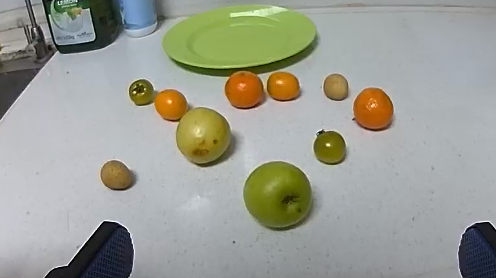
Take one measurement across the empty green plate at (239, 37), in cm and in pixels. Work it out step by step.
Physical size ≈ 22.0 cm
Opposite edges: (162, 45), (317, 33)
Apparent size = √((317 - 162)² + (45 - 33)²) = 155 px
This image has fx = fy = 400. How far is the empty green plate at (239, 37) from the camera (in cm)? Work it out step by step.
Depth = focal length × physical size / apparent size = 400 × 22.0 / 155 = 56.8 cm
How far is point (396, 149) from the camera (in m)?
0.369
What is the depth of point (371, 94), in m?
0.383
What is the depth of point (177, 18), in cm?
67.8
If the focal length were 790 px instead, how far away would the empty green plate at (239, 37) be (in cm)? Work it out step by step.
Depth = focal length × physical size / apparent size = 790 × 22.0 / 155 = 112.1 cm
